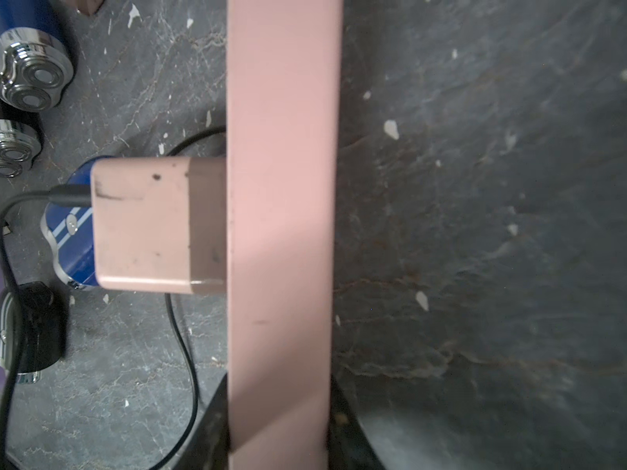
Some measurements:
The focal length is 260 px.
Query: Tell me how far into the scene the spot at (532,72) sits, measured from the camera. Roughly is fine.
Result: 8 centimeters
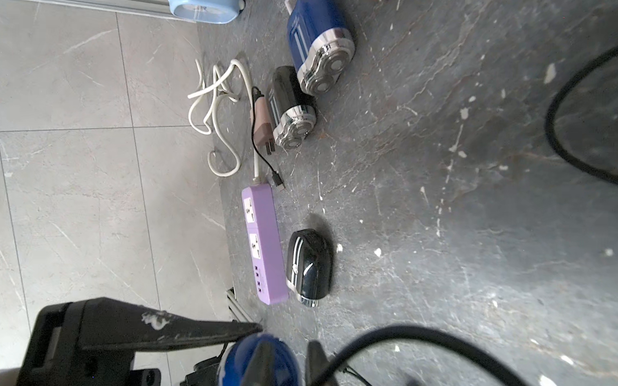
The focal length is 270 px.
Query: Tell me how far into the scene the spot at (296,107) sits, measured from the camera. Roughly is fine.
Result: 26 centimeters
